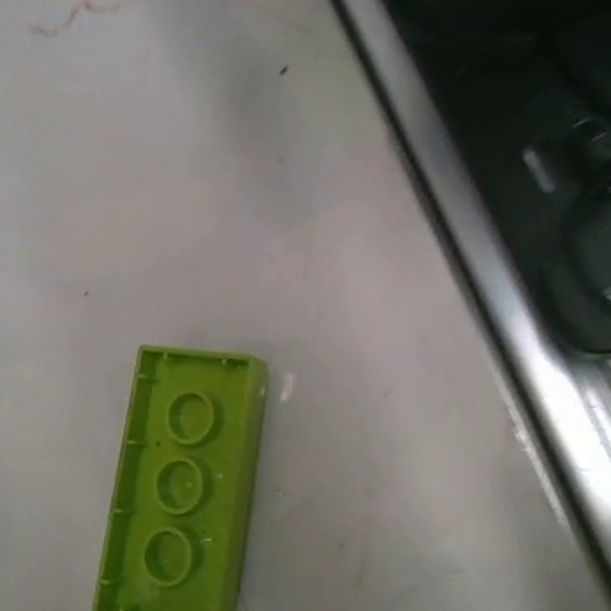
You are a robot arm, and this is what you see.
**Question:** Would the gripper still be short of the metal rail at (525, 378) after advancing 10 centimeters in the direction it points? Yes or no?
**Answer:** No.

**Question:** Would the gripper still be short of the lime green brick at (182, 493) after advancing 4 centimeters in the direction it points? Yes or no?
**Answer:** Yes.

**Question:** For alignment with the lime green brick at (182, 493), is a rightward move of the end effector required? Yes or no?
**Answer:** No.

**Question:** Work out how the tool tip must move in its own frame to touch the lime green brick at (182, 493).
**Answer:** 3.0 centimeters left, 4.4 centimeters down, 5.9 centimeters forward.

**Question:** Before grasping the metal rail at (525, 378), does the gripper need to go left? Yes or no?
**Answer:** No.

